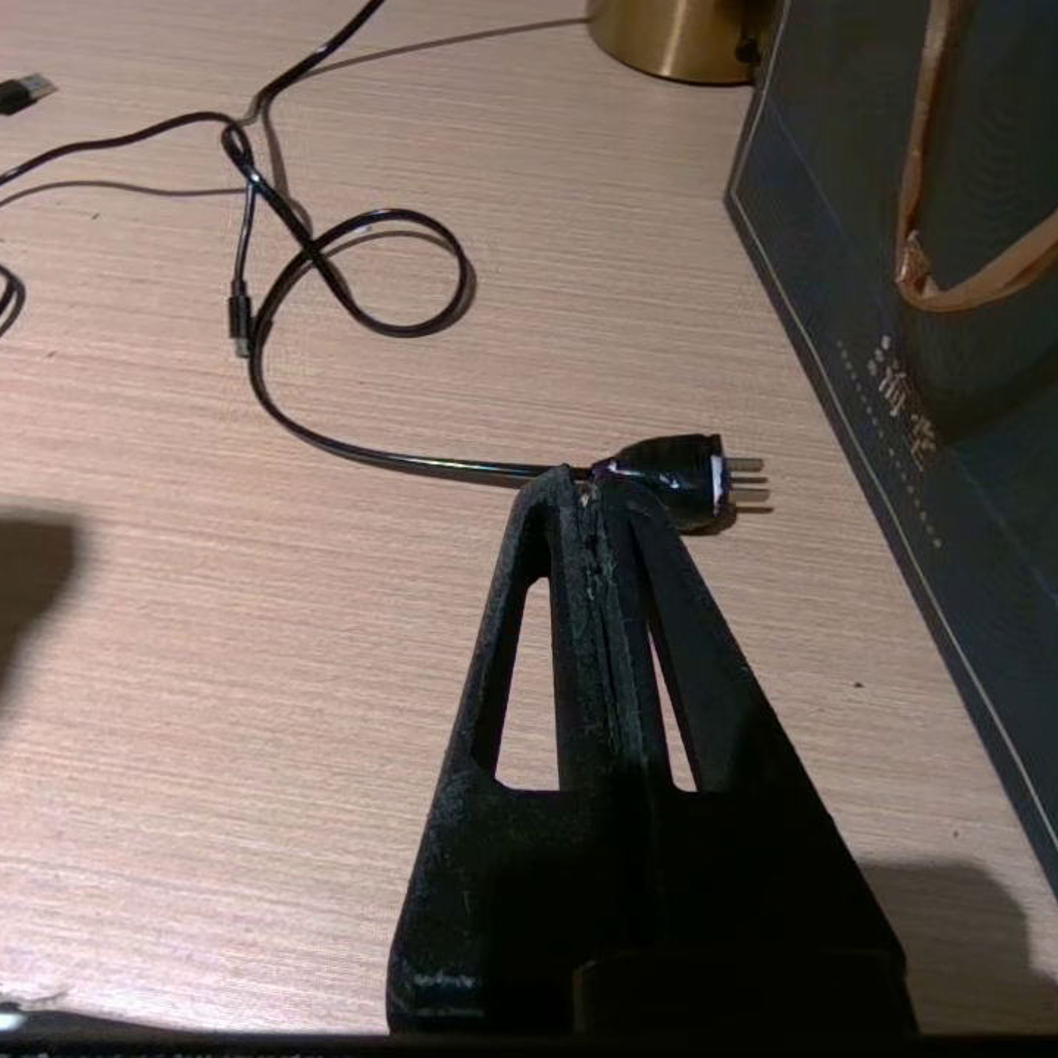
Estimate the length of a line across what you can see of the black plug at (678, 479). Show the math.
Real span ≈ 3.3 cm
Endpoints: (673, 437), (686, 531)
Span in pixels = √((686 - 673)² + (531 - 437)²) = 95 px
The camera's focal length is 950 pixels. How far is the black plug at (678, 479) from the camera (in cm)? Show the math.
Depth = focal length · real span / span in pixels = 950 · 3.3 / 95 = 33.0 cm
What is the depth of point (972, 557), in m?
0.294
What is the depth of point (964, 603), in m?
0.300
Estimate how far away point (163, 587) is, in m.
0.317
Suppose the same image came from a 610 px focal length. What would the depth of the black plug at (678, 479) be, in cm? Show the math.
Depth = focal length · real span / span in pixels = 610 · 3.3 / 95 = 21.2 cm
